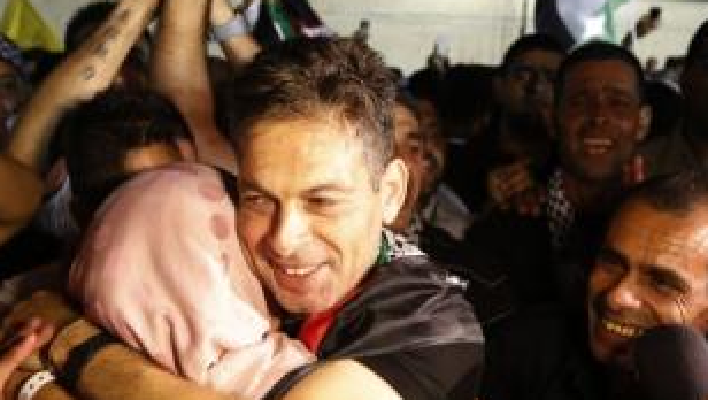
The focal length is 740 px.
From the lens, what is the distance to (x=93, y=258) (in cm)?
169

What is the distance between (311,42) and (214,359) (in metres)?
0.88

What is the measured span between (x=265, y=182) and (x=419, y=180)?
2076 millimetres

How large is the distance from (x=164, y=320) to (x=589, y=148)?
10.3 feet

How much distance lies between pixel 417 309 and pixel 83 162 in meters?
1.45

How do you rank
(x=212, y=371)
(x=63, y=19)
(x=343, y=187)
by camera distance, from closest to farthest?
(x=212, y=371) → (x=343, y=187) → (x=63, y=19)

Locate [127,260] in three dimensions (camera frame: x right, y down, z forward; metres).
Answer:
(-0.51, 0.14, 1.61)

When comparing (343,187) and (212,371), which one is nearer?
(212,371)

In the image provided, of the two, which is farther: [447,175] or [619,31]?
[619,31]

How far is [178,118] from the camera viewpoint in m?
2.90

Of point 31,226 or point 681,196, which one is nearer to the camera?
point 681,196

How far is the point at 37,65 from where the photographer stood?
7.09 m

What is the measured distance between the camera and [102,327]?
1.73 meters

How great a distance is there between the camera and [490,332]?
2.87 m

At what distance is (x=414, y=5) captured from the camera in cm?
2658

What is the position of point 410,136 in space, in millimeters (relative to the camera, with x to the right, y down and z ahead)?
(250, -297, 3621)

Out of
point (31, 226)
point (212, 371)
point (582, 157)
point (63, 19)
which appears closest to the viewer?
point (212, 371)

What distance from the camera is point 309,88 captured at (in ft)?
6.20

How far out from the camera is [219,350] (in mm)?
1608

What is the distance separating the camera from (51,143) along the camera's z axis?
315cm

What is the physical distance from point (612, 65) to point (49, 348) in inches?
141

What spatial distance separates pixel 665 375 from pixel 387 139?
86 cm

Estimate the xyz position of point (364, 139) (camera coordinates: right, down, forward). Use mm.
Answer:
(19, -155, 1935)
